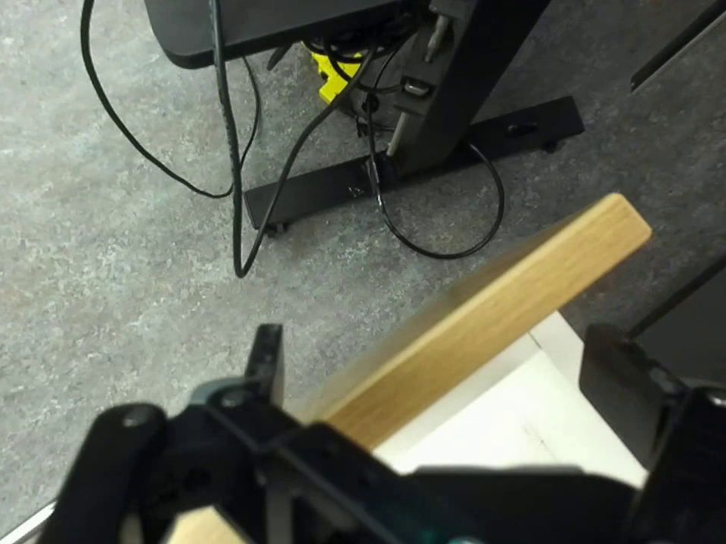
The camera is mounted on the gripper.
Tell me the distance between the camera and pixel (x=423, y=236).
Maybe 1027mm.

Pixel (x=291, y=30) and pixel (x=400, y=224): which one is nearer to the camera?
Pretty sure it's pixel (x=291, y=30).

Check whether the distance from the camera to pixel (x=294, y=426) exceeds 200mm.
No

the depth at pixel (x=84, y=519)?
81mm, roughly.

Give me the depth of pixel (x=134, y=372).
Looks like 969mm.

Can you tell how far pixel (x=669, y=389) is from the camera?
129mm from the camera.

Straight-line distance, pixel (x=291, y=30) to pixel (x=400, y=224)?
It comes to 751mm.

